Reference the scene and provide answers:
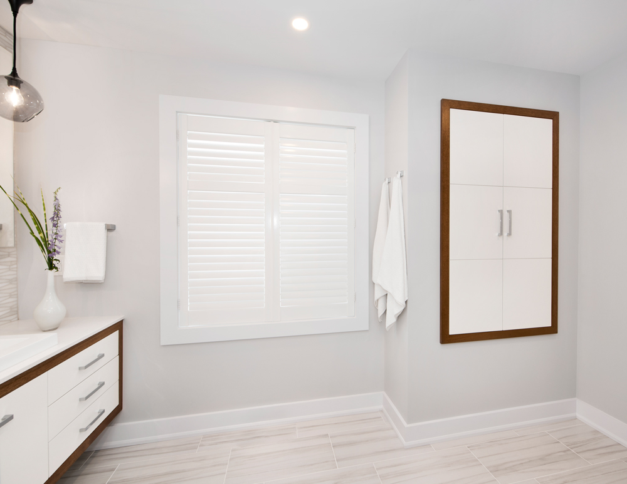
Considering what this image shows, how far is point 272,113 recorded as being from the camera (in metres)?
1.98

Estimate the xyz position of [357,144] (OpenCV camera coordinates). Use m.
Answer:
(0.32, -0.73, 2.11)

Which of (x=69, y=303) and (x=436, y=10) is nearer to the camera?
(x=436, y=10)

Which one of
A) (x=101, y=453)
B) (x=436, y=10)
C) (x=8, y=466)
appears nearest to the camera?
(x=8, y=466)

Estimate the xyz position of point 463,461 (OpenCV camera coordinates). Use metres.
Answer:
(0.89, 1.31, 1.69)

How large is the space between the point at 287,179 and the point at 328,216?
0.40m

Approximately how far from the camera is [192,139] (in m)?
1.90

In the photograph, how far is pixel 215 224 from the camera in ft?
6.31

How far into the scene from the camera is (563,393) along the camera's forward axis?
2.10m

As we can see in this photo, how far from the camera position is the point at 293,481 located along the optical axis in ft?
5.06

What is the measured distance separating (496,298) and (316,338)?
4.18ft

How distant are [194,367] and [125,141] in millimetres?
1549

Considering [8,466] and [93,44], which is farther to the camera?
[93,44]

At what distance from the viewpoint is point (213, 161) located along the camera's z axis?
1924mm

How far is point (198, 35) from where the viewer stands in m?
1.67

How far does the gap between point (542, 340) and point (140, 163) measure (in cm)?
304

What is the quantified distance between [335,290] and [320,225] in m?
0.50

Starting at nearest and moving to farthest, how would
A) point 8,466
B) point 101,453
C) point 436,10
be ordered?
point 8,466 < point 436,10 < point 101,453

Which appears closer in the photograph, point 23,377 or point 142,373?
point 23,377

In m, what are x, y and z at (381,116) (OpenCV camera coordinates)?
(0.52, -0.96, 2.16)

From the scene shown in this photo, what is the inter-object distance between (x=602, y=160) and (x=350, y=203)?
5.74 ft

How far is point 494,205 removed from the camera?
1920mm

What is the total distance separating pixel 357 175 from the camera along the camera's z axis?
2121 mm
